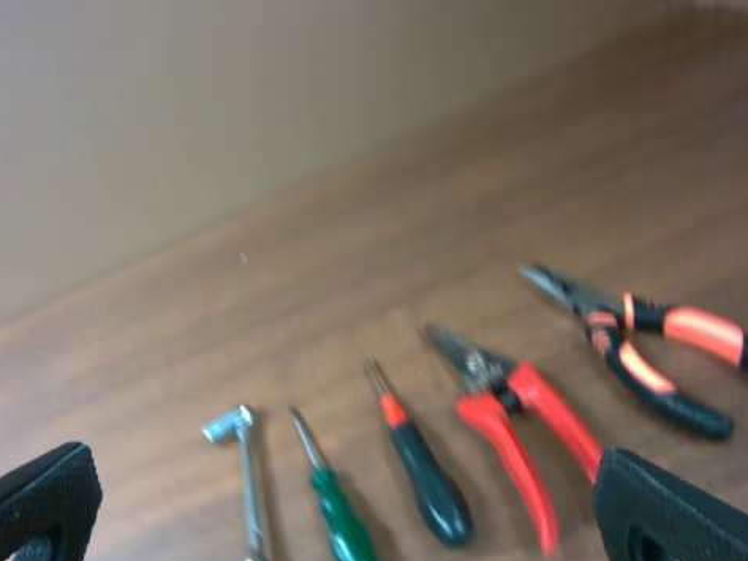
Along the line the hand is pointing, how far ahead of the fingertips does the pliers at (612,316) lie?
0.198 metres.
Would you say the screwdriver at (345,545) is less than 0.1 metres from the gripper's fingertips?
No.
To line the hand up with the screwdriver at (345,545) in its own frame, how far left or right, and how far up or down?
Left 0.001 metres, down 0.151 metres.
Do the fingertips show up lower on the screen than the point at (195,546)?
No.
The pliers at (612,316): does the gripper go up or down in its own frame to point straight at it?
Down.
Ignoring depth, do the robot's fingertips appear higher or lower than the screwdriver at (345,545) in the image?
Higher.
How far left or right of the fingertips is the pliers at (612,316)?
Right 0.158 metres.
